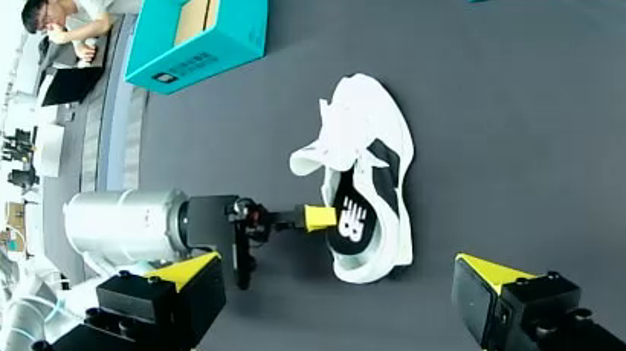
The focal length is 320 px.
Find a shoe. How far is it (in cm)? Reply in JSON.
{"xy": [362, 148], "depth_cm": 40.3}
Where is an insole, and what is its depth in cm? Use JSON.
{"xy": [348, 240], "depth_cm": 39.5}
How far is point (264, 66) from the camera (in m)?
0.615
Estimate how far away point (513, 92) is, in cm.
39.6
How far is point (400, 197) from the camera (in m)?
0.428
